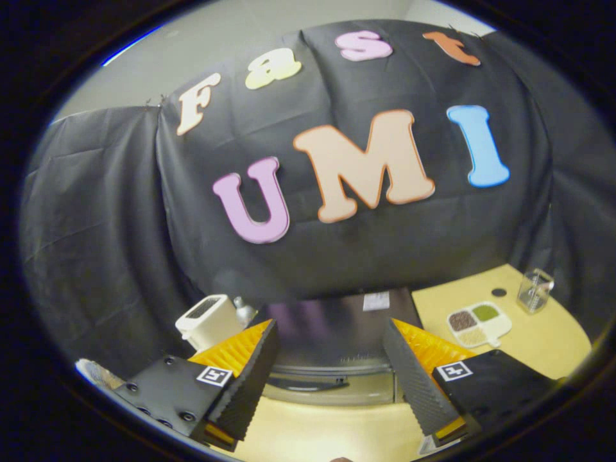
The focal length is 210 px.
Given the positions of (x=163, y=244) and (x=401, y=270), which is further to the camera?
(x=163, y=244)

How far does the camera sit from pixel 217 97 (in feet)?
2.12

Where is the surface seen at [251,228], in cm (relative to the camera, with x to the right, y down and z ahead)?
(-20.4, -1.0, 73.6)

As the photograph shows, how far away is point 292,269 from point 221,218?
1.149 feet

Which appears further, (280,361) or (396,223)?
(396,223)

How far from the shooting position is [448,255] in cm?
54.8

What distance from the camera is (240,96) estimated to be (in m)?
0.62

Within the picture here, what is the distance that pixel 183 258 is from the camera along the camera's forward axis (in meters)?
0.86

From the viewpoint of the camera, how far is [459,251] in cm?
53.3

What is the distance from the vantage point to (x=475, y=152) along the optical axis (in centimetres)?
43.6

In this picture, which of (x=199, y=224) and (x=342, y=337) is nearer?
(x=342, y=337)

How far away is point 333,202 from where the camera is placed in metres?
0.61

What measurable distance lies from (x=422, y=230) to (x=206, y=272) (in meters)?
0.89

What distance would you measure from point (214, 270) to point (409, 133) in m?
0.93

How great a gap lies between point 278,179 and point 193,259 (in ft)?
1.93

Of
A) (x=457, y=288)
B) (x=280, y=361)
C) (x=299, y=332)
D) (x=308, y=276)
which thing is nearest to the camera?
(x=280, y=361)

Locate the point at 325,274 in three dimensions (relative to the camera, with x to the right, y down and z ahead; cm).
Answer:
(5.6, 17.0, 69.5)

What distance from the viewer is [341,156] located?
1.833ft

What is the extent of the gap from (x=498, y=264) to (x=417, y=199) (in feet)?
1.35

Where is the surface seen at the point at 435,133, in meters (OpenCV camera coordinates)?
(0.355, -0.332, 0.465)

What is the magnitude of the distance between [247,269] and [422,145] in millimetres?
780

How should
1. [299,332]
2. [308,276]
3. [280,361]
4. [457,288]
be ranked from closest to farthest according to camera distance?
[280,361] < [299,332] < [457,288] < [308,276]

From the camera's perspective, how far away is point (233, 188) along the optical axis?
28.05 inches
